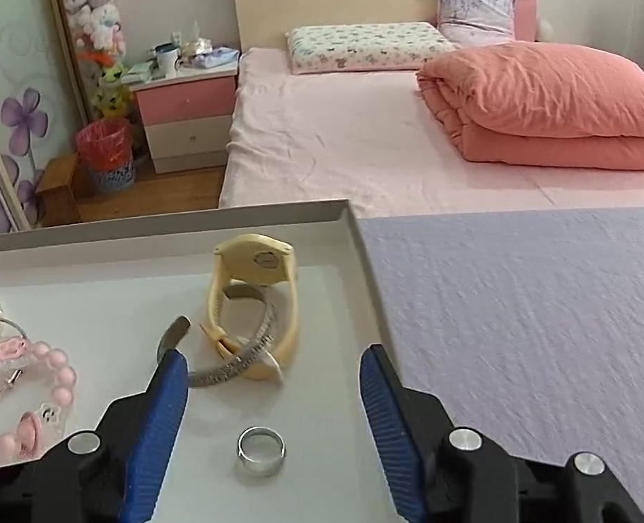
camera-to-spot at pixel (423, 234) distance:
0.31m
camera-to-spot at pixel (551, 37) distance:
1.86m
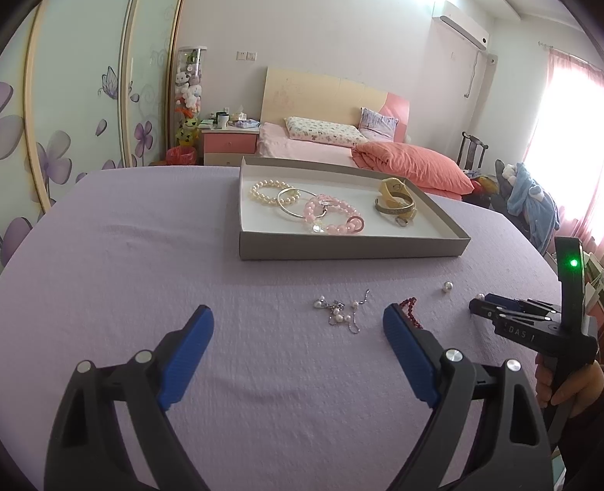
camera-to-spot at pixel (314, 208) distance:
0.31m
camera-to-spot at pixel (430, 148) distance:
2.44m
